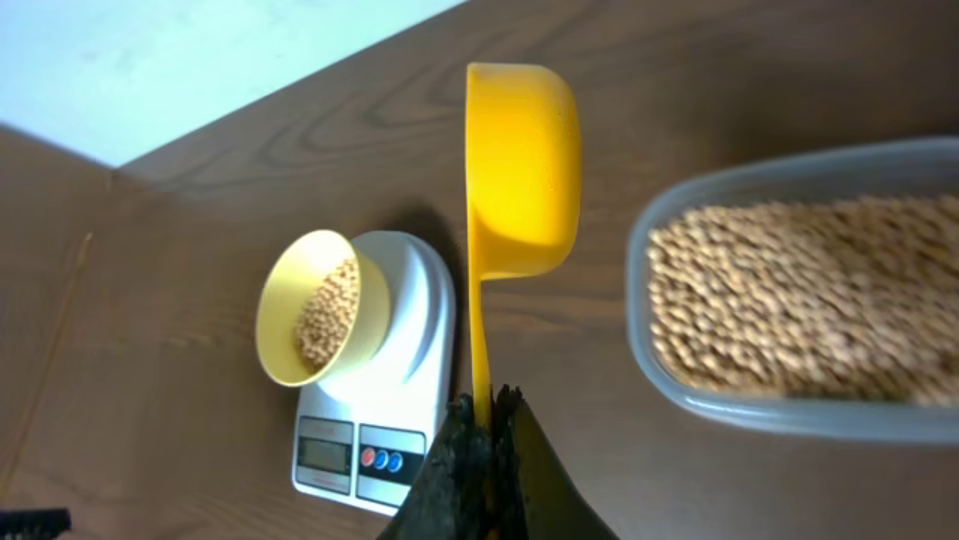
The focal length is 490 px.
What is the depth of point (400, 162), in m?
0.482
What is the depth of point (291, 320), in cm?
40.3
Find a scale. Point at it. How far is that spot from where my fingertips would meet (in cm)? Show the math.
Where the fingertips would meet: at (473, 446), depth ≈ 9.5 cm
Scale: at (370, 413), depth ≈ 38.0 cm
Forward = object depth - fingertip depth = 38.0 - 9.5 = 28.5 cm
Right of the fingertips ≈ -8.1 cm
Down from the fingertips ≈ 7.9 cm
Distance = sqrt(forward^2 + right^2 + down^2) = sqrt(28.5^2 + (-8.1)^2 + 7.9^2) = 30.7 cm
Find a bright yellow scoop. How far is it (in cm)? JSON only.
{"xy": [525, 170], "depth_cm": 11.8}
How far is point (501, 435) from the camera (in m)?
0.083
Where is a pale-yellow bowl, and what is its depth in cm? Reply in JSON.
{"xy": [321, 249], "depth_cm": 38.9}
